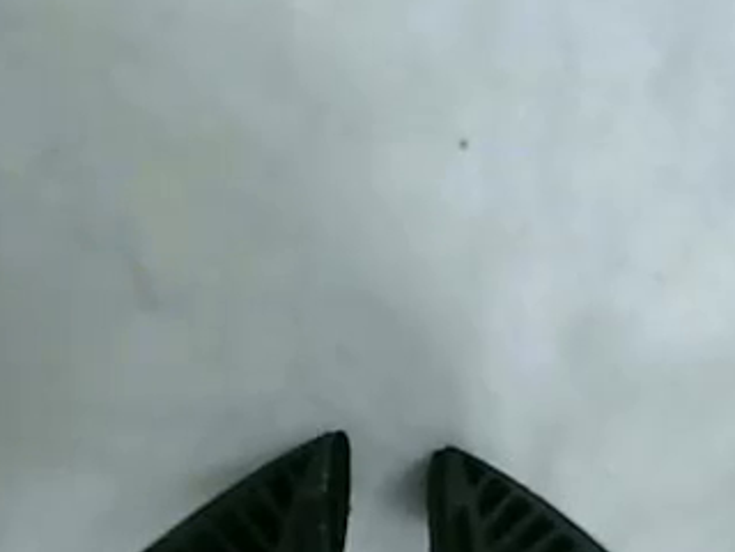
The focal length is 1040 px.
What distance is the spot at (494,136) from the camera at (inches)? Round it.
5 in
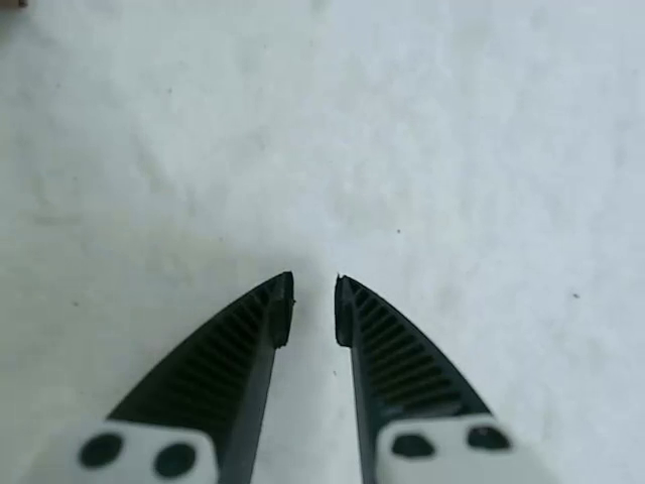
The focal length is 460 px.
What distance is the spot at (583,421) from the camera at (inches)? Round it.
6 in
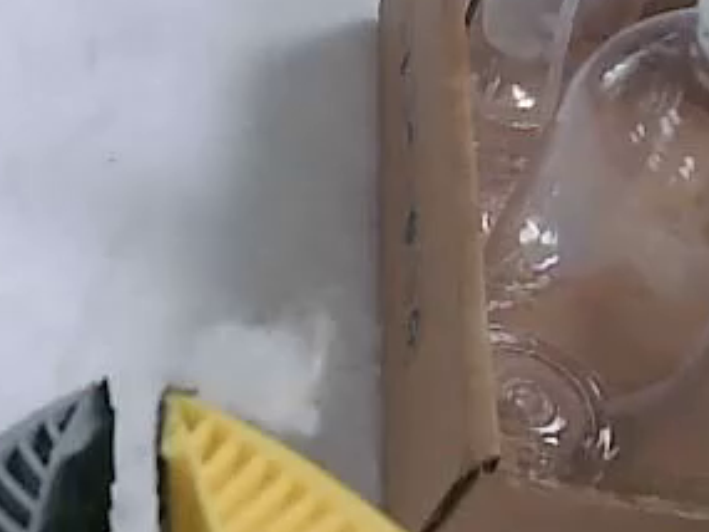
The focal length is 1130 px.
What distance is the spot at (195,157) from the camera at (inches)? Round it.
9 in
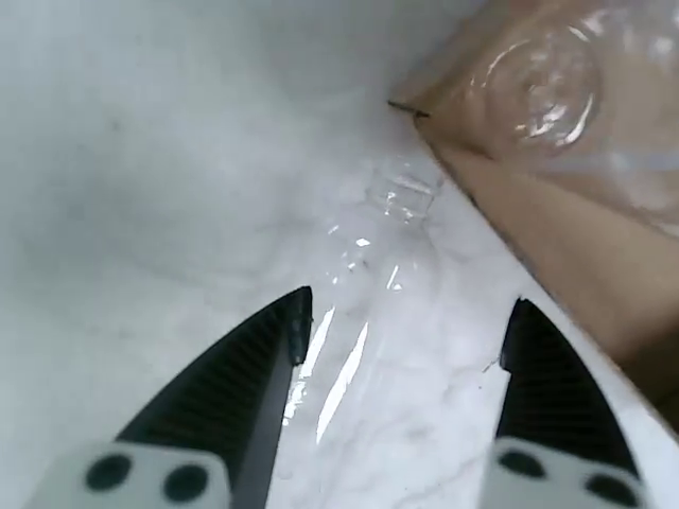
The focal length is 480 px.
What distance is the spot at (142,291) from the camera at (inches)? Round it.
7 in
